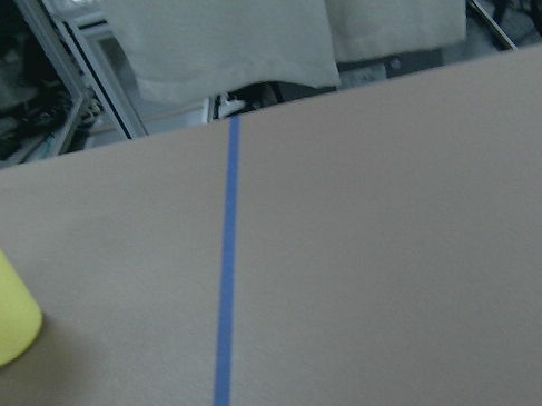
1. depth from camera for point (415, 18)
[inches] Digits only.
40.2
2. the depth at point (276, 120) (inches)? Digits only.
20.5
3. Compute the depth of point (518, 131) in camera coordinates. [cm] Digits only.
41.2
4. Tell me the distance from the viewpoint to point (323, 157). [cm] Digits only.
45.6
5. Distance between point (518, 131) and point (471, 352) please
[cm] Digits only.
21.2
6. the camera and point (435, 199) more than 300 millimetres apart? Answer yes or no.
Yes
